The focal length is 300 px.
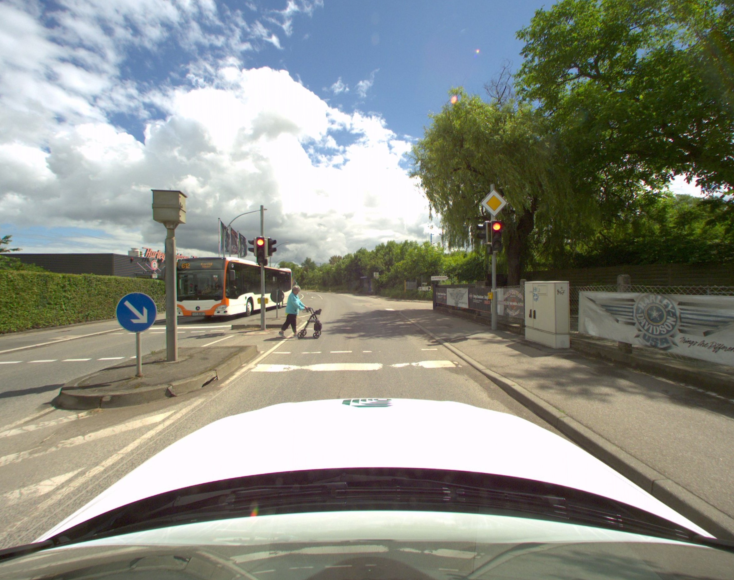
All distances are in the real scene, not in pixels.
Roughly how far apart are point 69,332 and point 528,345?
46.9 feet

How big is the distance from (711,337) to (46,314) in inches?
680

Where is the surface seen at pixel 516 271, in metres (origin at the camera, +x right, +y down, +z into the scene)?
(9.69, -1.21, 19.90)

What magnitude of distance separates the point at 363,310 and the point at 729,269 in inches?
612

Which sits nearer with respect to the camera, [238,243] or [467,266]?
[238,243]

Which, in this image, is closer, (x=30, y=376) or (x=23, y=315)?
(x=30, y=376)

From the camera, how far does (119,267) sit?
25319 millimetres

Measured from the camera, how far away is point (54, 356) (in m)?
7.15

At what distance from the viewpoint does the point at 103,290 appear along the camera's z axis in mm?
13348

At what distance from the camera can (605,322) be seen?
5.41 m

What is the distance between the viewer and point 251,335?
31.2 ft

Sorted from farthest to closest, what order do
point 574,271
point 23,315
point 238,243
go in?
point 238,243
point 574,271
point 23,315

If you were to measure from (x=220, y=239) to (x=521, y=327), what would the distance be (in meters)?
27.8

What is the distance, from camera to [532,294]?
275 inches

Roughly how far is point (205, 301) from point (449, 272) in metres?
30.1

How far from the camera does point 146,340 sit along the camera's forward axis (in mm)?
9008

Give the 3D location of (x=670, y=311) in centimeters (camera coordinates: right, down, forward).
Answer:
(419, 29, 426)

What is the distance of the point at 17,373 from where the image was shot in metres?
5.62

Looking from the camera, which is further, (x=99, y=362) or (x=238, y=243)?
(x=238, y=243)

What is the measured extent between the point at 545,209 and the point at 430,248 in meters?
19.6

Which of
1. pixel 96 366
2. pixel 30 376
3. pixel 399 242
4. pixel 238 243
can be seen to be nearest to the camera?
pixel 30 376

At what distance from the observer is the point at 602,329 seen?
17.9ft

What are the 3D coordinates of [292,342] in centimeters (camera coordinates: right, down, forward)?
(-201, 138, 809)
